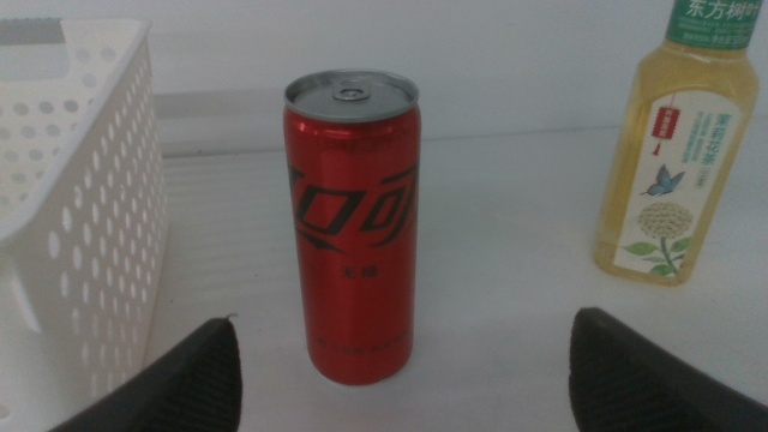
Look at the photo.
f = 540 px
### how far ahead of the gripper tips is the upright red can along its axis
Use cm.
about 9.6 centimeters

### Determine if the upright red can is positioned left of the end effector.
yep

